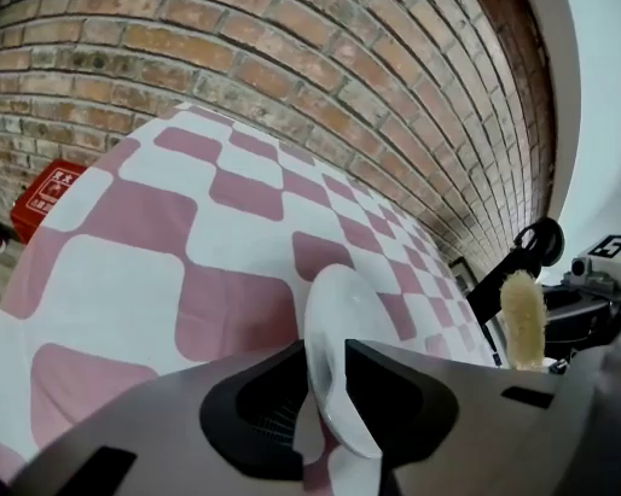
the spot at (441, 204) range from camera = 21.9 inches
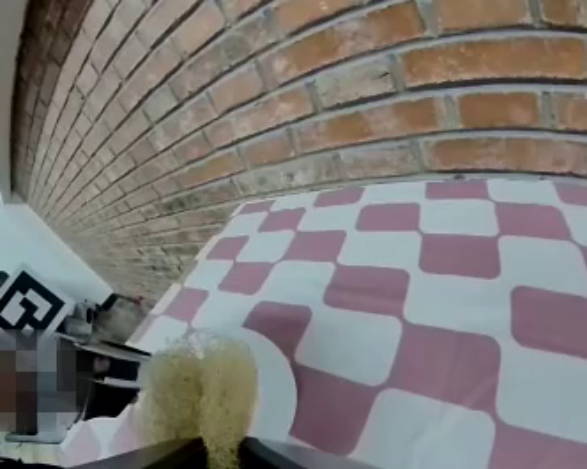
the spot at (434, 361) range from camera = 7.8 inches
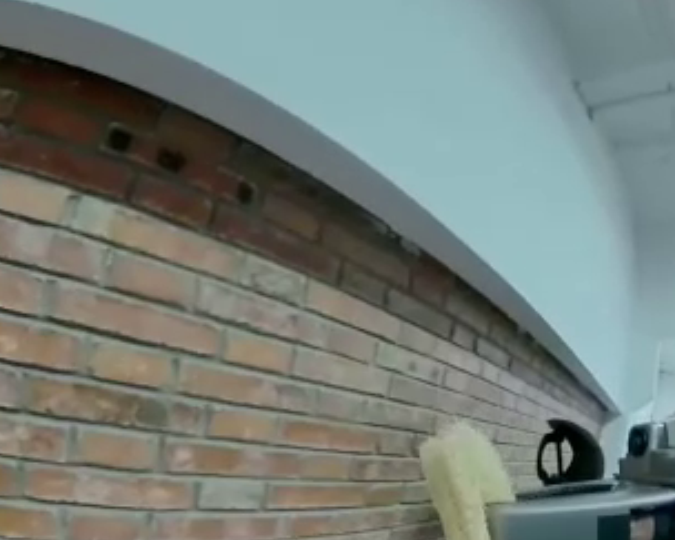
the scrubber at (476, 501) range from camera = 5.0 inches
